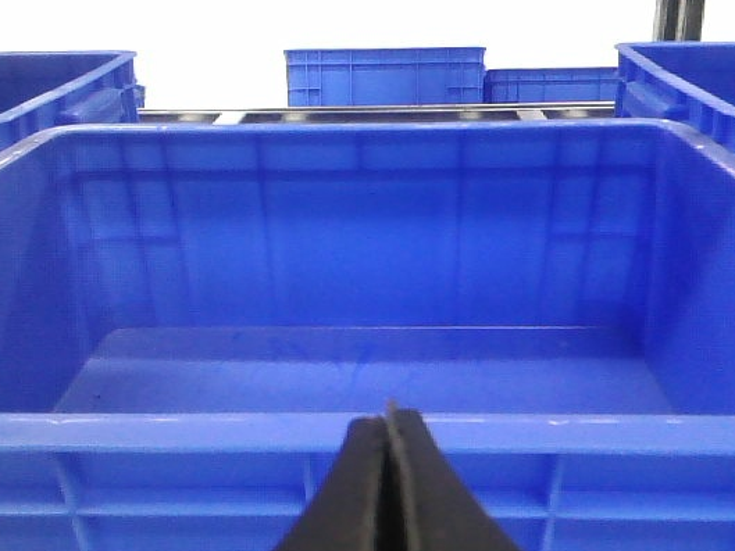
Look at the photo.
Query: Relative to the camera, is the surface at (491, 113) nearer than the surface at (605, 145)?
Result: Nope.
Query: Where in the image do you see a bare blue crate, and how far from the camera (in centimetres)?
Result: (713, 279), 38.2 cm
